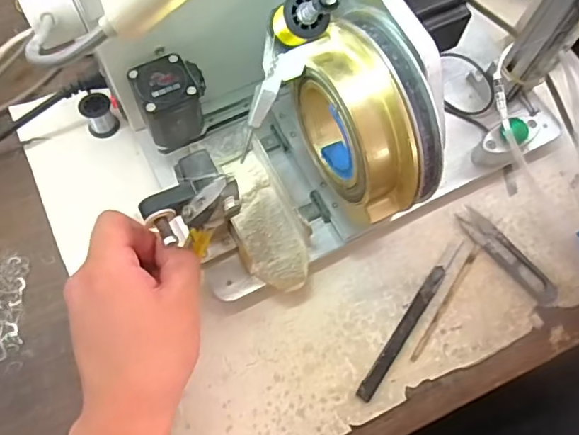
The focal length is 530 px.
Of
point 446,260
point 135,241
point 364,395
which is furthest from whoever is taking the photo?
point 446,260

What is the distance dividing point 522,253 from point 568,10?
0.20 metres

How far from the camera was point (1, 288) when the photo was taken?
426mm

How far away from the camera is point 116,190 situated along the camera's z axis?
459mm

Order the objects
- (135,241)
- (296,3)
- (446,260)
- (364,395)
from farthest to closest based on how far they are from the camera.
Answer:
(446,260) → (364,395) → (135,241) → (296,3)

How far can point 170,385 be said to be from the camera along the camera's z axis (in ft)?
1.03

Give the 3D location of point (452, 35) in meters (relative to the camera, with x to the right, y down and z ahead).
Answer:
(0.131, -0.146, 0.424)

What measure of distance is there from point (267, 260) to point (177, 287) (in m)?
0.11

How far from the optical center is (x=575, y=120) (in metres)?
0.47

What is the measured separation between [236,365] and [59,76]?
12.53 inches

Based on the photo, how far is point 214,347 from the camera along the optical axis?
416 millimetres

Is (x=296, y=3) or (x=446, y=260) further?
(x=446, y=260)

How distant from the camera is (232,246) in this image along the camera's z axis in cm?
41.8

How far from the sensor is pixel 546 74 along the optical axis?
0.48 metres

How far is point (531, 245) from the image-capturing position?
0.46m

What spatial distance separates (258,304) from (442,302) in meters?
0.15

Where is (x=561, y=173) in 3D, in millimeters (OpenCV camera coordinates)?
(251, -40, 486)

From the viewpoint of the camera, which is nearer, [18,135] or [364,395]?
[364,395]

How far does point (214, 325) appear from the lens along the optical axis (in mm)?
420

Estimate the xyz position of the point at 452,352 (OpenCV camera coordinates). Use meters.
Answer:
(0.132, 0.109, 0.425)

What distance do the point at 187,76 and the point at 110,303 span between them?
17.0 cm

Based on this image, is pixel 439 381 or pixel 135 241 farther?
pixel 439 381

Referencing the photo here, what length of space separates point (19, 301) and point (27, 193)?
0.10 meters
